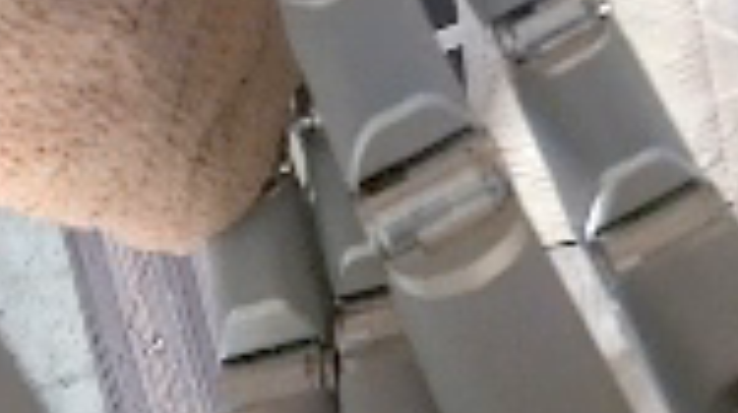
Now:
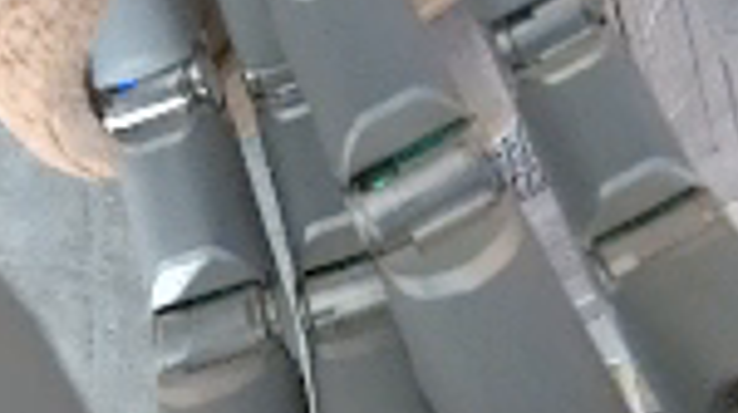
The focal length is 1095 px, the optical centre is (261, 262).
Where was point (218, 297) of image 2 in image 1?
moved
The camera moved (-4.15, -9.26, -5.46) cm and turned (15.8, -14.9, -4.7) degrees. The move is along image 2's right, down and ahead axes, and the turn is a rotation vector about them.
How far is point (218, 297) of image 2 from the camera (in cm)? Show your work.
In image 1: it moved, so can't triangulate
Depth ≈ 13.1 cm
